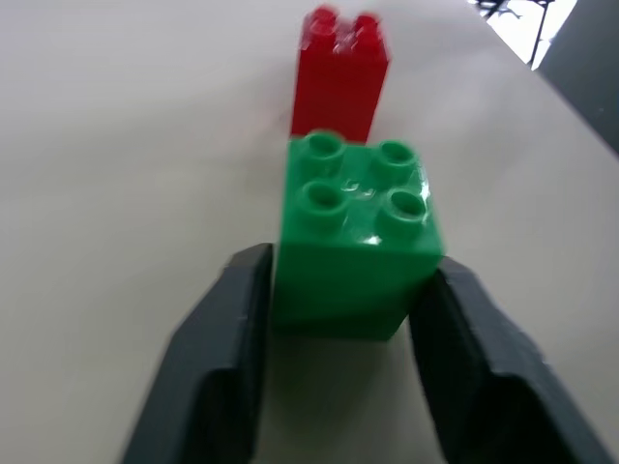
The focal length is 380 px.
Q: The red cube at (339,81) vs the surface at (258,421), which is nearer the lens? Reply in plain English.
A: Of the two, the red cube at (339,81) and the surface at (258,421), the one nearest the camera is the surface at (258,421).
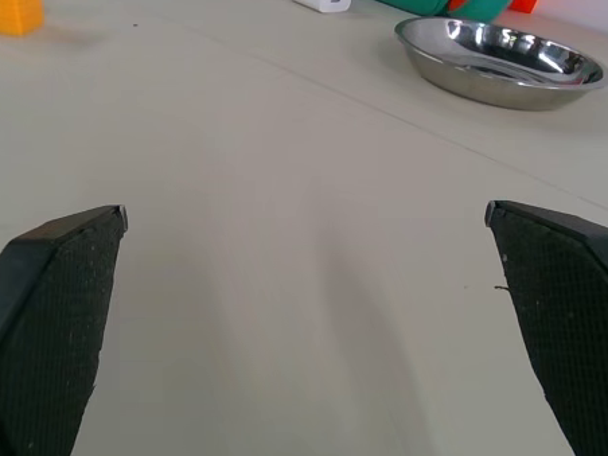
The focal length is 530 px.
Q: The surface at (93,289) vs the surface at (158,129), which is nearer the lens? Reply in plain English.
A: Of the two, the surface at (93,289) and the surface at (158,129), the one nearest the camera is the surface at (93,289).
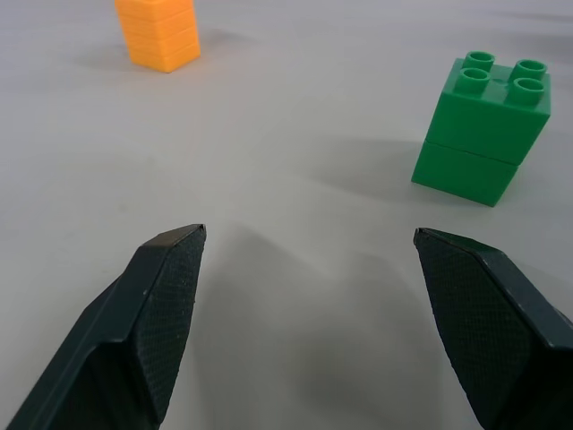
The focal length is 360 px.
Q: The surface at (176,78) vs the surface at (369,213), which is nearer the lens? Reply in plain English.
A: Of the two, the surface at (176,78) and the surface at (369,213), the one nearest the camera is the surface at (369,213).
